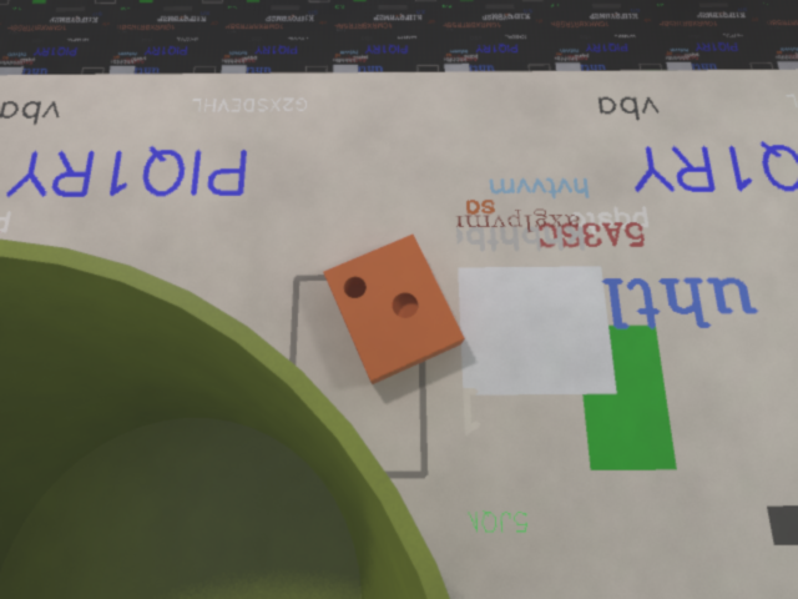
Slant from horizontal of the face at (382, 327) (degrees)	0
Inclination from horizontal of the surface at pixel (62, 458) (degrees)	76
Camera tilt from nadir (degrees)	15
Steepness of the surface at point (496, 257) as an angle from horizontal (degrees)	0
